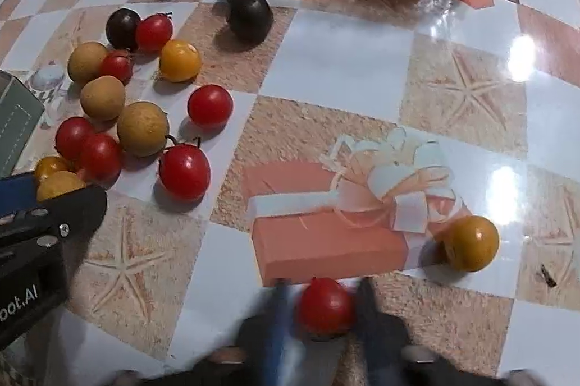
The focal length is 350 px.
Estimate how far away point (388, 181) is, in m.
0.142
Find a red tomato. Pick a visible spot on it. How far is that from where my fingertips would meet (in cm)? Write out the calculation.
Where the fingertips would meet: pixel (323, 298), depth: about 12.9 cm
Red tomato: pixel (327, 306), depth: about 11.0 cm
Ahead = object depth - fingertip depth = 11.0 - 12.9 = -1.9 cm
Right of the fingertips: about 0.1 cm
Down from the fingertips: about -0.3 cm
Straight-line distance = sqrt(ahead^2 + right^2 + down^2) = sqrt((-1.9)^2 + 0.1^2 + (-0.3)^2) = 1.9 cm
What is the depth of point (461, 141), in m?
0.147
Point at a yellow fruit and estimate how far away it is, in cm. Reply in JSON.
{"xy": [471, 242], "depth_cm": 11.6}
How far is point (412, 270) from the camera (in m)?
0.131
